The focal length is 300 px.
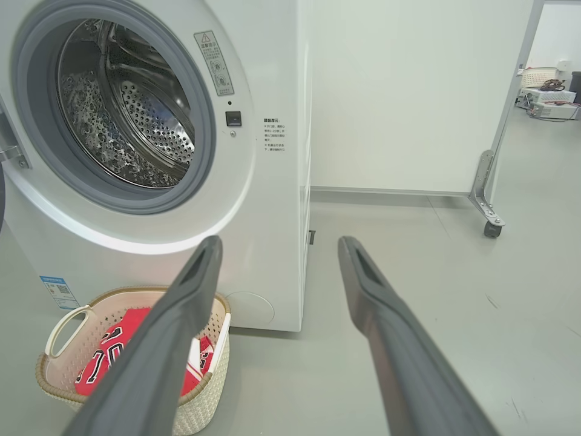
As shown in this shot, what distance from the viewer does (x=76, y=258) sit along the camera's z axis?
0.521 meters

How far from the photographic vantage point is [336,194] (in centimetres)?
115.3

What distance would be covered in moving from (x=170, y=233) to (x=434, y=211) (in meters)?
0.885

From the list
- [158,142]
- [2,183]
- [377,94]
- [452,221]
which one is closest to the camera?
[2,183]

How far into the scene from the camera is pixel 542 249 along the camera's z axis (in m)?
0.859

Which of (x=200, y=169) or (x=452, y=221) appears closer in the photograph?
(x=200, y=169)

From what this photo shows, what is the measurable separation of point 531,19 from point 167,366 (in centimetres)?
102.2

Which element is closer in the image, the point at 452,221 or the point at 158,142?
the point at 158,142

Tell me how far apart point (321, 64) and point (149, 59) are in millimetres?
450

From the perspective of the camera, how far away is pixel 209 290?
0.083 metres

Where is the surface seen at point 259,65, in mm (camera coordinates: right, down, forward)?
(-36, -172, 330)

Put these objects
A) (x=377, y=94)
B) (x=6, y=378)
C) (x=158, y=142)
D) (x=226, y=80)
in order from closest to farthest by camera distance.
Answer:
(x=226, y=80)
(x=6, y=378)
(x=158, y=142)
(x=377, y=94)

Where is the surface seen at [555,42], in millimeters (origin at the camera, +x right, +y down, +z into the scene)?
(1975, -1308, 2251)

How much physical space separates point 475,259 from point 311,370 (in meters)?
0.558

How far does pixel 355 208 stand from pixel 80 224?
82.3cm

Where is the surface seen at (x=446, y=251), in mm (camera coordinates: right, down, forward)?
(430, 92, 855)

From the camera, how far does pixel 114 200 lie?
1.538ft

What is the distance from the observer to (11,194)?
0.456 metres

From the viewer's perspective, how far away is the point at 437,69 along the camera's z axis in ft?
2.639

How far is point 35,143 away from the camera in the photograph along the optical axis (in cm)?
42.0

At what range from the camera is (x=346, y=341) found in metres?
0.596

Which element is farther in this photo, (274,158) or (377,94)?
(377,94)

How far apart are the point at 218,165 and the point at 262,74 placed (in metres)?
0.141
